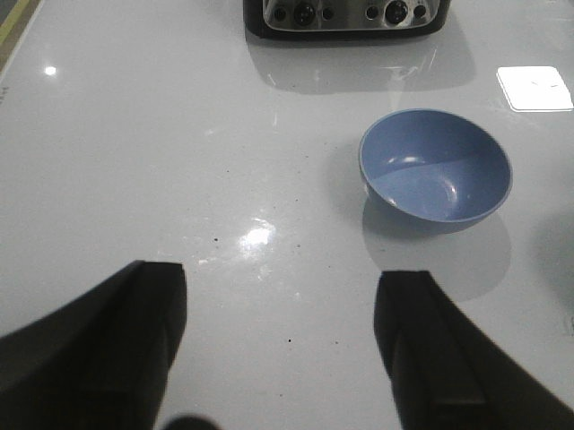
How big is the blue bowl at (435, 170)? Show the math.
Actual size ≈ 13.2 cm
Edge pixels: (361, 147), (506, 195)
Size in the image = √((506 − 361)² + (195 − 147)²) = 153 px
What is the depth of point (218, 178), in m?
0.459
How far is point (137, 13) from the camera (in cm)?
64.1
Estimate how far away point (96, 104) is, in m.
0.527
